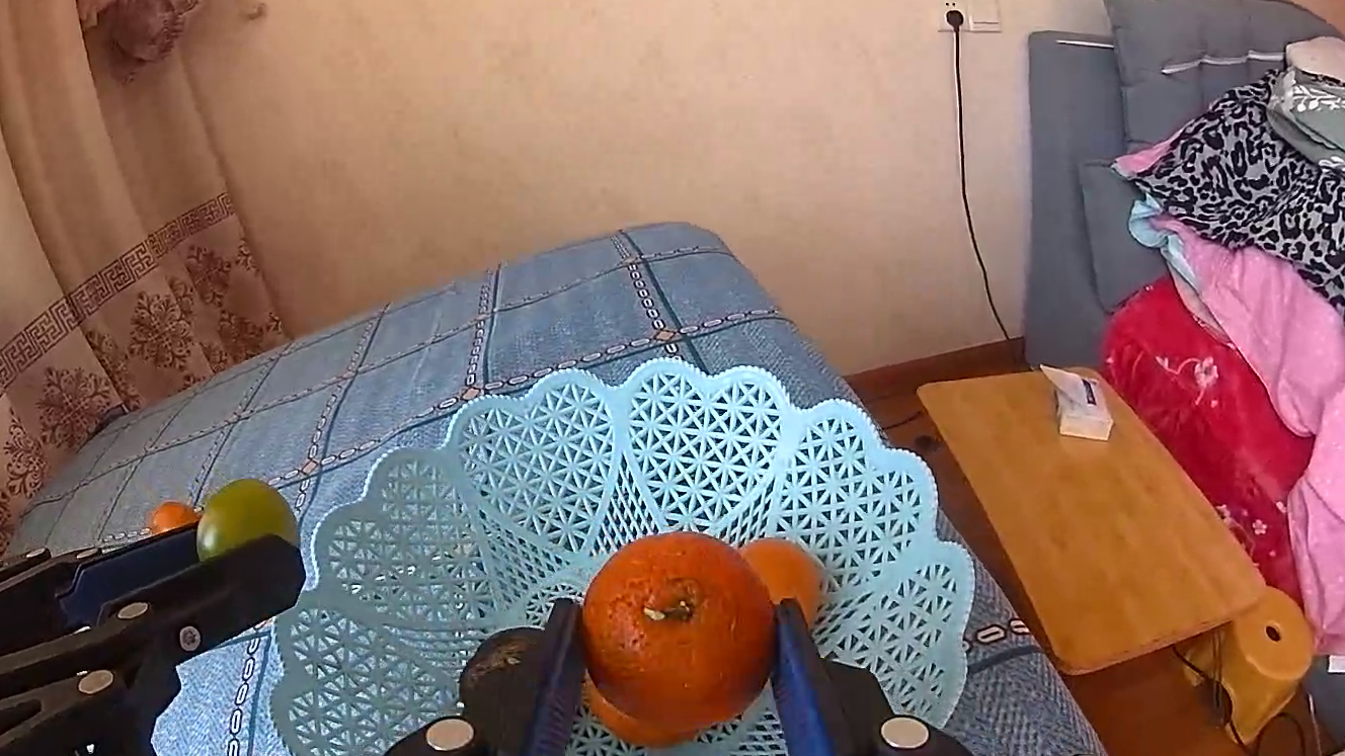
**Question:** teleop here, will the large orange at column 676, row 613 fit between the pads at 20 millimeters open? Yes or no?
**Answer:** no

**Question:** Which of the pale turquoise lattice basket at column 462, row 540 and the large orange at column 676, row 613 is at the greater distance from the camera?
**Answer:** The pale turquoise lattice basket is more distant.

